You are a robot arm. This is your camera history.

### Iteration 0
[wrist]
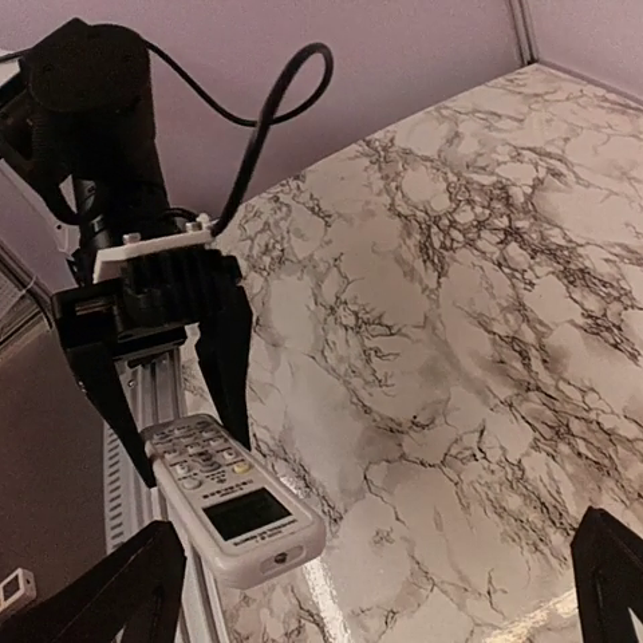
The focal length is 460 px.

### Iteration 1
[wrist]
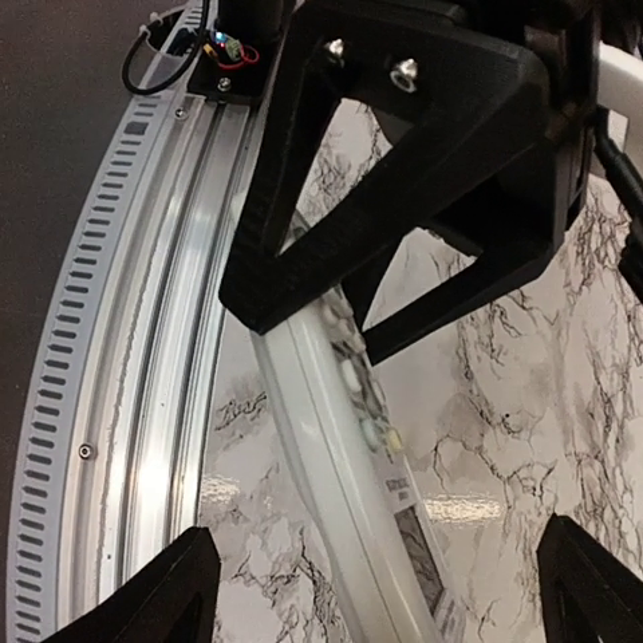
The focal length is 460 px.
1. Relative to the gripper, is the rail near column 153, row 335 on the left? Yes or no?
Yes.
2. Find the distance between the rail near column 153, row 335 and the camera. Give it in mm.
Approx. 282 millimetres.
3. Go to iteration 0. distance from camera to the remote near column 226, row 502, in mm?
Approx. 176 millimetres.
